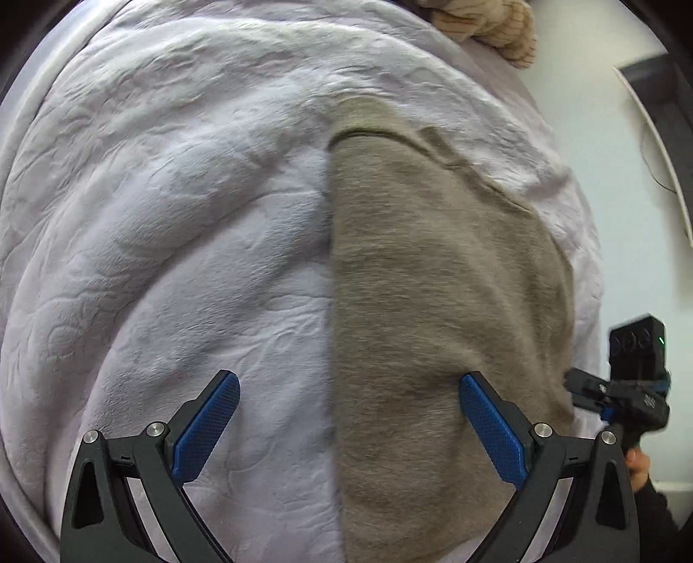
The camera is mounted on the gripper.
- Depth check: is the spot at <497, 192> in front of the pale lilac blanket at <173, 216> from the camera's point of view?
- No
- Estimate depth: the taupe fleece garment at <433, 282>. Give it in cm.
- Its depth is about 11.8 centimetres.
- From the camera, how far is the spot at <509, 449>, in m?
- Roughly 0.065 metres.
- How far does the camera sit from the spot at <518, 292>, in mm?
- That's 157 millimetres.
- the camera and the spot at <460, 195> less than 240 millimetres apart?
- Yes
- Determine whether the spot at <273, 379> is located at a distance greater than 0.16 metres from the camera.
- No
